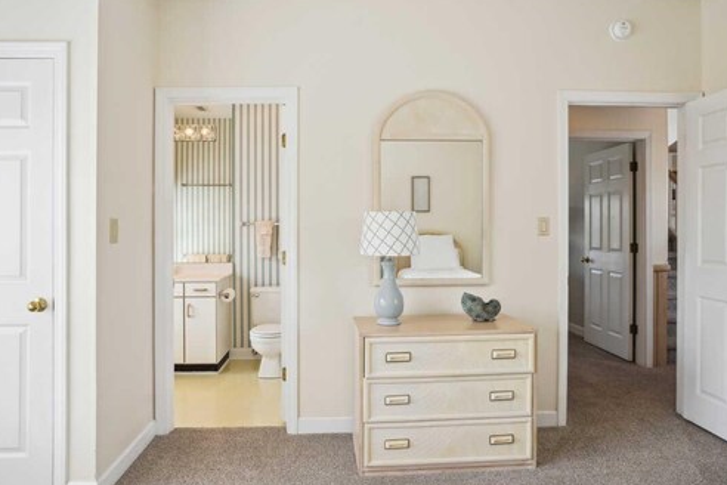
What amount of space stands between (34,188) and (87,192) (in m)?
0.24

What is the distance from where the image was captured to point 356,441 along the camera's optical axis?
2.60 m

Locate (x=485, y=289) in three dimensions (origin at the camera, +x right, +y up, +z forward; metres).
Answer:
(0.74, -0.28, 3.04)

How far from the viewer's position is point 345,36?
2.95m

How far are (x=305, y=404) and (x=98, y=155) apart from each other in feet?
5.86

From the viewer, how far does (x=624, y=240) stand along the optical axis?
4699 mm

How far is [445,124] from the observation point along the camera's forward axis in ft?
9.77

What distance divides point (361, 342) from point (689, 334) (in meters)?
2.14

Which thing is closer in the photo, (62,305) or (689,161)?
(62,305)

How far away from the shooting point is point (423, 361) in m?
2.48

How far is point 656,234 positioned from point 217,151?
4.16 meters

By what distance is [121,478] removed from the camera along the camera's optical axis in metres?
2.37

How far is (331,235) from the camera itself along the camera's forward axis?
2.95 metres

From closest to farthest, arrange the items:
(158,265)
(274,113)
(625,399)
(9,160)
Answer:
(9,160), (158,265), (625,399), (274,113)

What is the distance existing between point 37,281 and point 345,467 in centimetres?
170

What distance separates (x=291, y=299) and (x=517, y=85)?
6.22 feet

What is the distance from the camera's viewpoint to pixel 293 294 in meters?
2.94

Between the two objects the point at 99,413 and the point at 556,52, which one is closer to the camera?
the point at 99,413

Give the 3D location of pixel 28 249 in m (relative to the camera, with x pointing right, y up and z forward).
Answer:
(-1.50, -0.03, 2.14)

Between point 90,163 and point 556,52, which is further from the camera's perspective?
point 556,52

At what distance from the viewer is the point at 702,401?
303 centimetres

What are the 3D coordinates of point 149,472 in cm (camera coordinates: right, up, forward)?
(-107, -115, 243)

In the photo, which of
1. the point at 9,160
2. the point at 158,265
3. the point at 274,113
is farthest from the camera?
the point at 274,113
